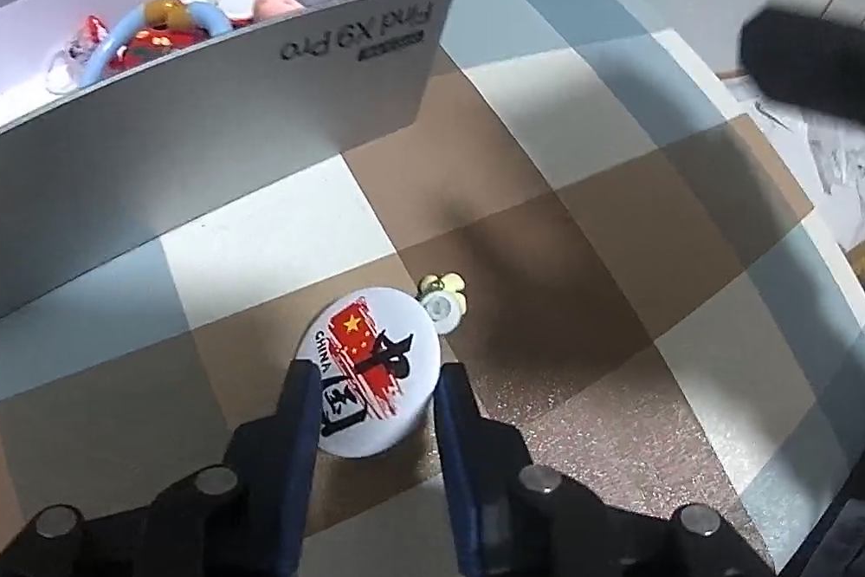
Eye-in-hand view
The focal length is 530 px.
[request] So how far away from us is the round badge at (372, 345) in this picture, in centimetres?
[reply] 12
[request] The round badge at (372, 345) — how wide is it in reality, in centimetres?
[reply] 3
